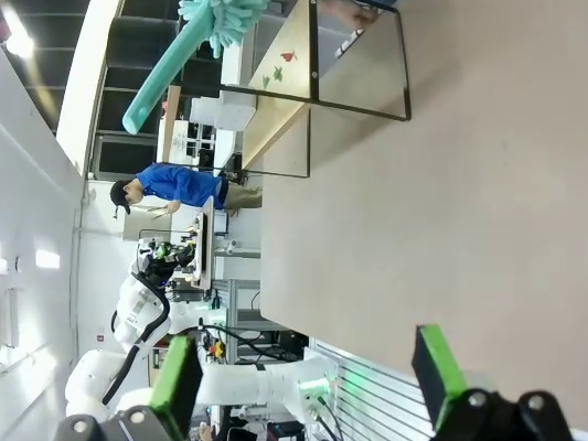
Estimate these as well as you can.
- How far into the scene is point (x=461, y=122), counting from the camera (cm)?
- Approx. 45.4 cm
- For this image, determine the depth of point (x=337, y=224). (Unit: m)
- Approx. 0.777 m
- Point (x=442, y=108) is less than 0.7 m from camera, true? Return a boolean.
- True
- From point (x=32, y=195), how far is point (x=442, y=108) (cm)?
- Approx. 425.5 cm
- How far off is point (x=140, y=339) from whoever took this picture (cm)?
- Approx. 109.8 cm
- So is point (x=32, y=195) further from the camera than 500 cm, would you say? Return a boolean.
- False
